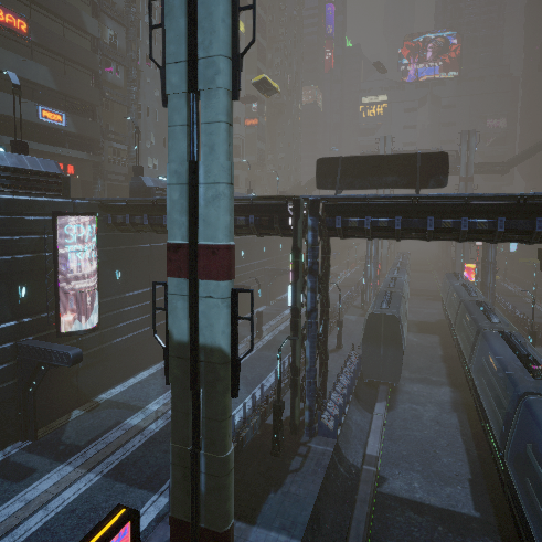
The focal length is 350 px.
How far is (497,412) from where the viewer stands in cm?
1581

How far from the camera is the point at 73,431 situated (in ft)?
63.7

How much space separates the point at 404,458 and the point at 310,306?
366 inches

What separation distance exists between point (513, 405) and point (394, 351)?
9.47m

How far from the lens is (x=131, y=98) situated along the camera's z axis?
36904mm

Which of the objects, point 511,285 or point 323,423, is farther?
point 511,285

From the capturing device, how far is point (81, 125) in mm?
30671

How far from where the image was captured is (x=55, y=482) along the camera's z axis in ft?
52.0

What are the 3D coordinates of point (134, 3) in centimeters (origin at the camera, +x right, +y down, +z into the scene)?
(-1534, -3026, 3860)

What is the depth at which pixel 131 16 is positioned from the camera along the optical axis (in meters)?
35.6

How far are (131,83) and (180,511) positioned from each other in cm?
3865

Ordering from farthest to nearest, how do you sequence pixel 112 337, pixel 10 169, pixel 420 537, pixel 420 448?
pixel 112 337 > pixel 420 448 > pixel 10 169 > pixel 420 537

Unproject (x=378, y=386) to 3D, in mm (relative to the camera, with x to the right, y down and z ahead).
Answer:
(7905, 8332, 26064)

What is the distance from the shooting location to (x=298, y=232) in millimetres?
17163

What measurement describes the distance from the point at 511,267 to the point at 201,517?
85.0m

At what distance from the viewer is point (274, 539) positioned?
12.9 m

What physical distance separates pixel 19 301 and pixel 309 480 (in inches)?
628

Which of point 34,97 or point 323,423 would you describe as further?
point 34,97

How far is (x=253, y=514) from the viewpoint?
13919 millimetres

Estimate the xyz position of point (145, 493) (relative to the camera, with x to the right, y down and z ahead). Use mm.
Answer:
(-4946, 8799, 15085)

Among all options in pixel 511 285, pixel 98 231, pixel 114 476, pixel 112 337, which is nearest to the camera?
pixel 114 476

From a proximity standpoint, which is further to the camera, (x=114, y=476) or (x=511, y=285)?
(x=511, y=285)

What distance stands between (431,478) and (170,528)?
11.9 metres
